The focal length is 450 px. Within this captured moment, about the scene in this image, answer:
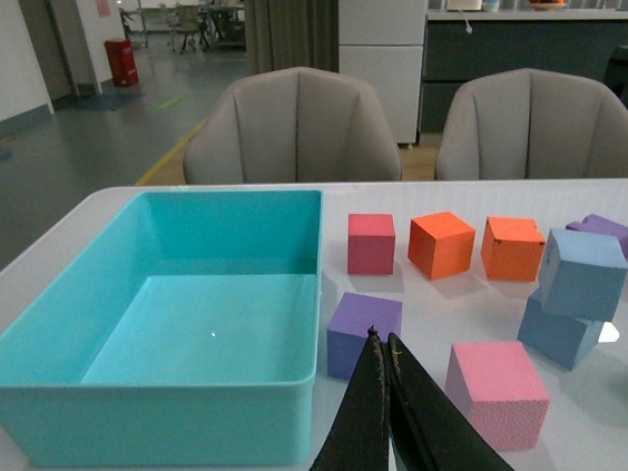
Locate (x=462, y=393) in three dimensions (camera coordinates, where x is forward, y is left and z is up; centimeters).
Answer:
(34.1, -11.6, -12.4)

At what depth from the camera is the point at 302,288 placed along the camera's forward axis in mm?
550

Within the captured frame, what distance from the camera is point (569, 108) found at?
1.006 m

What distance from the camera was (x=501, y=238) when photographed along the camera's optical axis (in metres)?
0.525

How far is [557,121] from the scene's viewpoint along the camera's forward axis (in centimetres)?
101.3

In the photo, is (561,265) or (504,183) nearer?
(561,265)

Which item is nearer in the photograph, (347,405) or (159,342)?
(347,405)

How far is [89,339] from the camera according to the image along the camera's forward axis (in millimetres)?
444

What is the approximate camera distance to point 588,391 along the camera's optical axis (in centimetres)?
40.0

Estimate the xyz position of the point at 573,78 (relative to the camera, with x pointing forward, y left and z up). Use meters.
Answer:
(1.031, -0.621, 0.375)

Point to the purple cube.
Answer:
[363,333]

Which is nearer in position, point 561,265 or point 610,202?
point 561,265

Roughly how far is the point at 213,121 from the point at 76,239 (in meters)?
0.433

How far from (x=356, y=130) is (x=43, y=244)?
628 mm

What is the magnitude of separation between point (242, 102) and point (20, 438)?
832 mm

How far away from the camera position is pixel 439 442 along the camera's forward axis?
6.6 centimetres

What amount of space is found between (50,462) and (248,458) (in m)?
0.153

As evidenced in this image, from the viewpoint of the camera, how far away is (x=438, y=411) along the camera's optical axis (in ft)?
0.237
